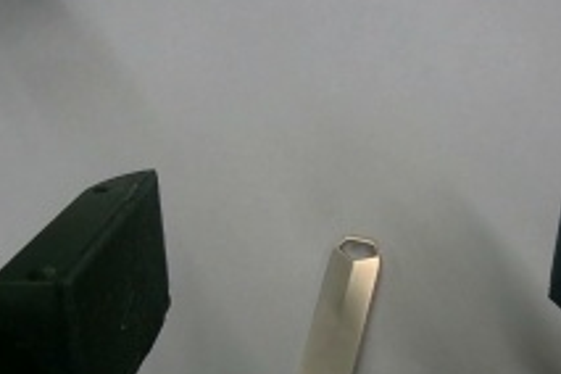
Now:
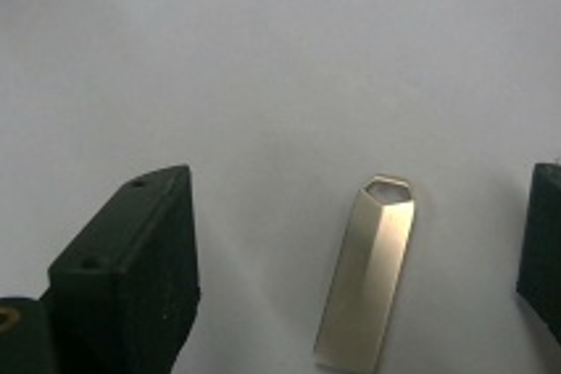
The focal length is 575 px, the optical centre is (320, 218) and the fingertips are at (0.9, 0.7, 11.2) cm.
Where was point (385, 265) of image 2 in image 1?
[355, 308]
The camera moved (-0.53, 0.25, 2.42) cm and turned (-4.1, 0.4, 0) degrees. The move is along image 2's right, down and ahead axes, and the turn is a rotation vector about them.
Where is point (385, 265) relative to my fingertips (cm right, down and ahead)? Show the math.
Match in image 1: (355, 308)
Lens distortion: small
Without the rotation = (355, 308) rotated by (4.1, -0.4, 0) degrees = (351, 266)
Shift in x = 351 − 385 = -34 px
Pixels from centre = 351 − 320 = 31 px
Depth = (focal length × move right − pixels from centre × move ahead) ÷ shift = (575 × (-0.53) − 31 × 2.42) ÷ (-34) = (-304.75 − 75.02) ÷ (-34) = -379.77 ÷ (-34) = 11.2 cm
Right of the camera = (x − centre x) × depth ÷ focal length = (385 − 320) × 11.2 ÷ 575 = 1.3 cm
Down from the camera = (y − centre y) × depth ÷ focal length = (265 − 218) × 11.2 ÷ 575 = 0.9 cm
Offset = (right, down, depth) − fingertips = (1.3, 0.9, 11.2) − (0.9, 0.7, 11.2) = (0.4, 0.2, 0.0) cm
Between the fingers? yes
